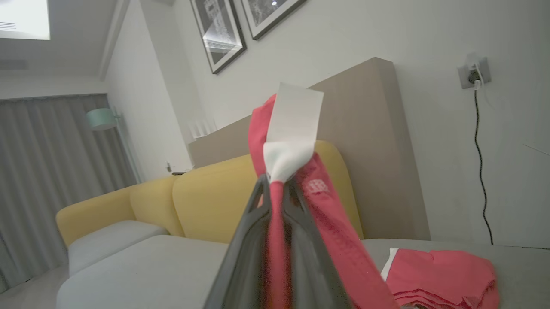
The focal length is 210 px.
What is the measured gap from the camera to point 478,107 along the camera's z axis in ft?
2.447

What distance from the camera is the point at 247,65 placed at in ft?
4.671

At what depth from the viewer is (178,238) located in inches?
43.19

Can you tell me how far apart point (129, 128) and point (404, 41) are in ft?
9.660

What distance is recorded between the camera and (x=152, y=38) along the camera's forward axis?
163.8cm

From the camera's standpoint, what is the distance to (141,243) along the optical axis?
3.857ft

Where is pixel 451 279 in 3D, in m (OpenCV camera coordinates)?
(0.292, 0.191, 0.334)

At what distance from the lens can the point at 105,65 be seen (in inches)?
100.45

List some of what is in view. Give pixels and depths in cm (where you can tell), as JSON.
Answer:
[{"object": "cloth", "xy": [331, 214]}, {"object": "stiff white label", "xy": [296, 112], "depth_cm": 11.6}]

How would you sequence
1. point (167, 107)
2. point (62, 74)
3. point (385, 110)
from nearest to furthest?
point (385, 110), point (167, 107), point (62, 74)

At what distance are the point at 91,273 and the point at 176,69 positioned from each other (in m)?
1.541

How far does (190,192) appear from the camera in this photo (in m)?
1.186

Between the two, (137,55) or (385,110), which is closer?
(385,110)

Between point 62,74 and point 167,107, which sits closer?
point 167,107

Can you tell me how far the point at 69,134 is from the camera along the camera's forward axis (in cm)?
257.1

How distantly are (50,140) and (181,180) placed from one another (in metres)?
2.447

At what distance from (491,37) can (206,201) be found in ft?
4.357

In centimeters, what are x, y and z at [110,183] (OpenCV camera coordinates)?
(-224.3, 27.3, 280.9)
